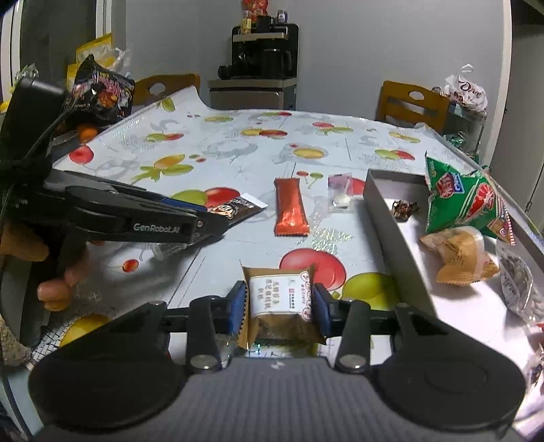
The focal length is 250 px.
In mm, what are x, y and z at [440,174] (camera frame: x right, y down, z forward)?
(192, -61, 249)

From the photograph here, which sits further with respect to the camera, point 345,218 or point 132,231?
point 345,218

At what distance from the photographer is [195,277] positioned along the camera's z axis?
0.200 m

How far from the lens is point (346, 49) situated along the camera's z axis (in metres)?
1.170

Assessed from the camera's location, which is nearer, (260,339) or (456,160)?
(260,339)

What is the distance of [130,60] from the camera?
68.5cm

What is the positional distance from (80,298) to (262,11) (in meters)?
1.661

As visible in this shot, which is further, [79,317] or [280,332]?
[79,317]

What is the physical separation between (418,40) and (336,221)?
1496 millimetres

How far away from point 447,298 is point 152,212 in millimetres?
231

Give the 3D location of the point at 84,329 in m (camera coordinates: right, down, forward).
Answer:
(-0.152, 0.081, 0.144)

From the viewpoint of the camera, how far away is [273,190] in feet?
1.051

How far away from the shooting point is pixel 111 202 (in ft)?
0.371

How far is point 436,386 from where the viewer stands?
4.1 centimetres

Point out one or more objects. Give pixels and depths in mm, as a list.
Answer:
- grey tray (384,217): 223 mm
- green bag (462,200): 209 mm
- brown pastry packet (282,319): 123 mm
- tube (238,209): 263 mm
- black noodle packet (102,91): 488 mm

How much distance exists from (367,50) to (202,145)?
1.280m

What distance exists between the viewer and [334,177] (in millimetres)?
350

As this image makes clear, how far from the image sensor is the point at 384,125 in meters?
0.669
